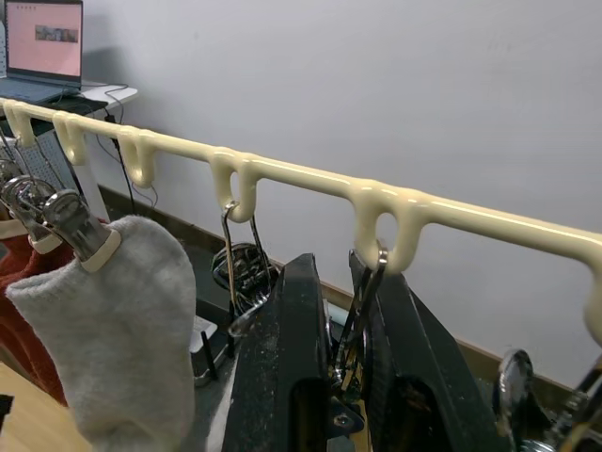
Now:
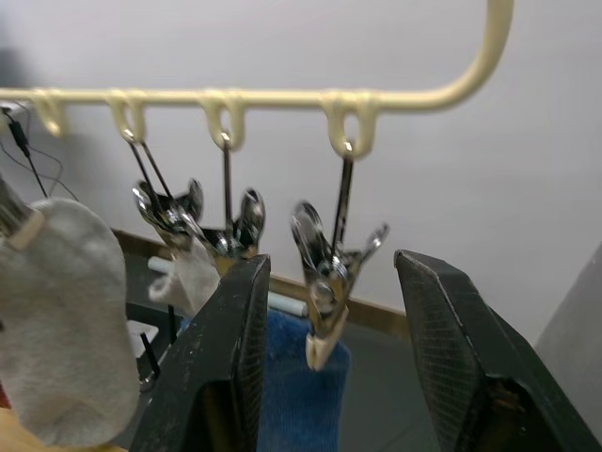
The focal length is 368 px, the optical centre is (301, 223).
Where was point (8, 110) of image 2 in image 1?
[106, 104]
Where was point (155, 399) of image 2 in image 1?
on the gripper
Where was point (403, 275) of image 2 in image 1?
on the gripper
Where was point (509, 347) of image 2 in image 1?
on the gripper
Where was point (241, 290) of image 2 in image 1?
on the gripper
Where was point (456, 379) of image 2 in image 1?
on the gripper
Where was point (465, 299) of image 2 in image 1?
on the gripper
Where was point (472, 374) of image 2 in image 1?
on the gripper
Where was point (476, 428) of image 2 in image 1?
on the gripper
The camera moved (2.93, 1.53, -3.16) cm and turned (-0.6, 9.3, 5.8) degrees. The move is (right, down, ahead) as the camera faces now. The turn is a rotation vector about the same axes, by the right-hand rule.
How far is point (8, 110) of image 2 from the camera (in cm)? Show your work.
Match in image 1: (106, 104)
Lens distortion: small
Corrected for the turn = (106, 104) rotated by (0.6, -9.3, -5.8) degrees = (7, 112)
Disparity in y = 112 - 110 = 2 px, too small to triangulate
Estimated depth ~ 85.4 cm
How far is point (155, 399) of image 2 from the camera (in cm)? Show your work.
Match in image 1: it moves with the camera, so can't triangulate
Estimated depth ~ 5.8 cm
